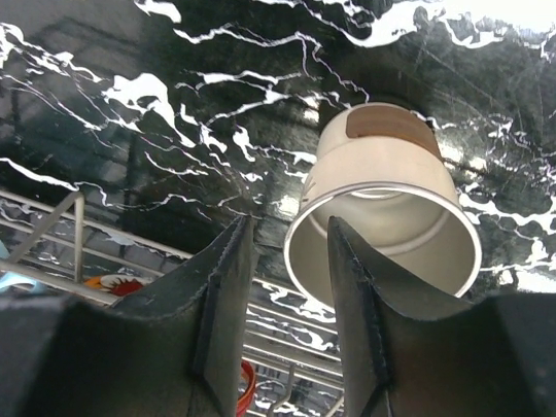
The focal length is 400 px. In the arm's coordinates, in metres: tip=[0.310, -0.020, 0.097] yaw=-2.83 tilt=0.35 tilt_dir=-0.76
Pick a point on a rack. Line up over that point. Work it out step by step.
Rack: pixel (56, 263)
Where the gripper would land: (298, 196)
Error right in the picture ≈ -0.212 m
Error up in the picture ≈ -0.139 m
Picture right, in the arm's axes = (cos(yaw), sin(yaw)) = (cos(-2.83), sin(-2.83)) = (-0.952, -0.307)
Picture up, in the arm's axes = (-sin(yaw), cos(yaw)) = (0.307, -0.952)
Move = error right * picture right + error up * picture up = -0.212 * (-0.952, -0.307) + (-0.139) * (0.307, -0.952) = (0.159, 0.197) m
Goal = tip + move = (0.310, -0.020) + (0.159, 0.197) = (0.469, 0.177) m
Length of the move = sqrt(0.159^2 + 0.197^2) = 0.253 m
Already lined up (within 0.02 m)? 0.253 >= 0.02, so no
